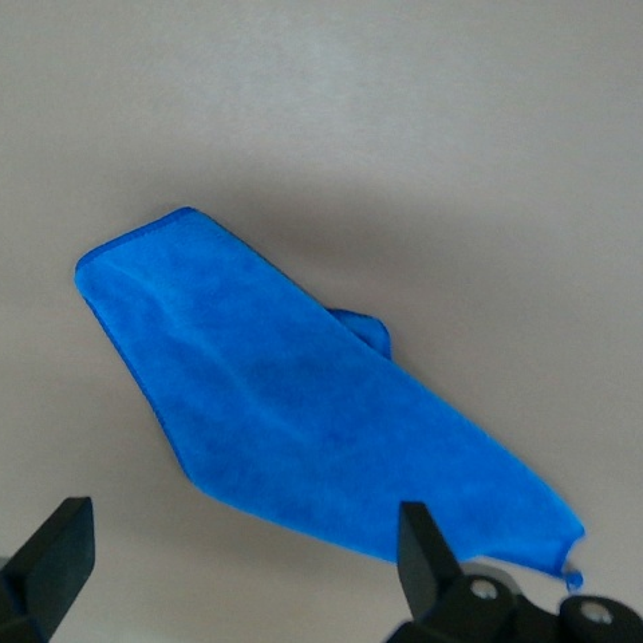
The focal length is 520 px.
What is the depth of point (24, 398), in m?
0.348
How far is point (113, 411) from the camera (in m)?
0.348
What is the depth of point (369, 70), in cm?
27.2
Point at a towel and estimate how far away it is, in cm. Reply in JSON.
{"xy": [308, 409], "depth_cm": 33.3}
